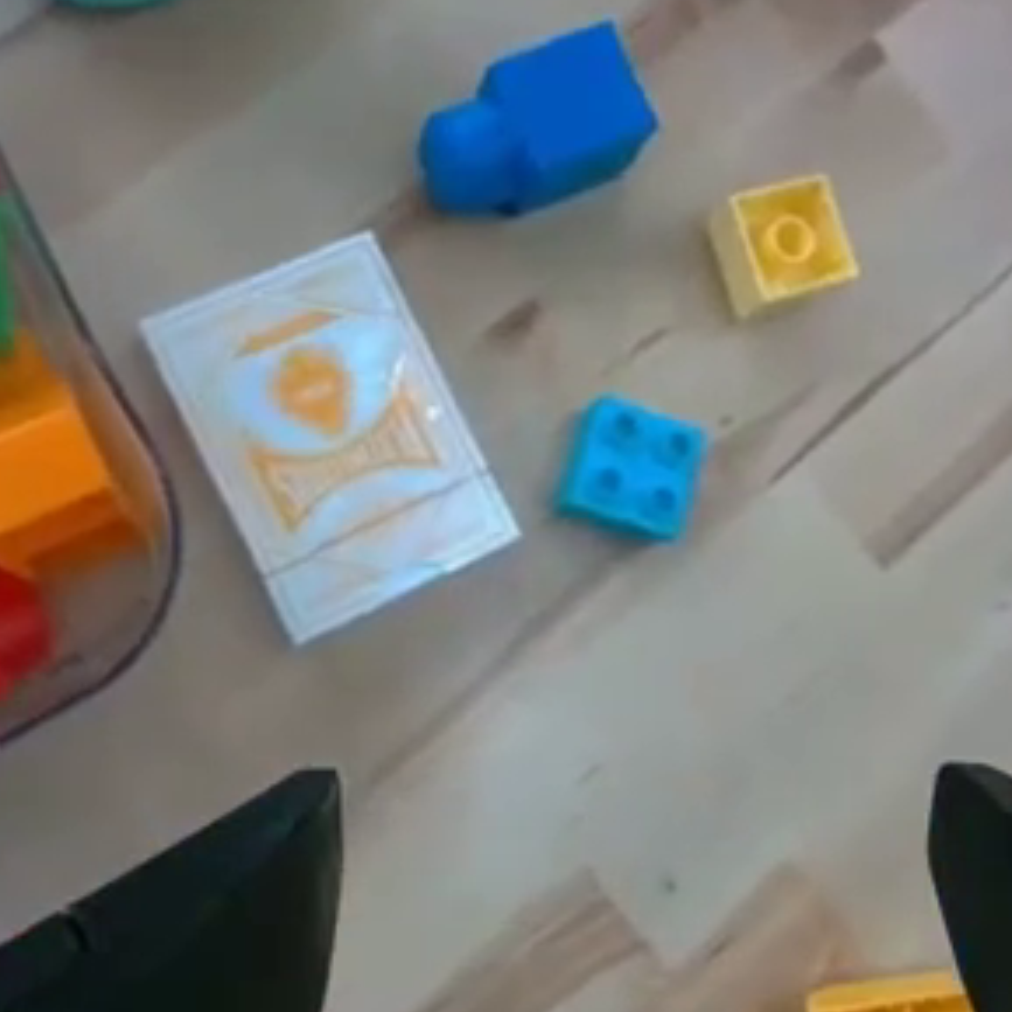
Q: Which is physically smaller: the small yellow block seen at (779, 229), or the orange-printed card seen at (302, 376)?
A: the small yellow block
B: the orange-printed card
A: A
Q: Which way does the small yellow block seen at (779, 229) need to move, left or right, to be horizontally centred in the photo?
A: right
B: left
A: B
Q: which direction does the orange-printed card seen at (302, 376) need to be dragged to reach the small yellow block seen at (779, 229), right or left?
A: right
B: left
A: A
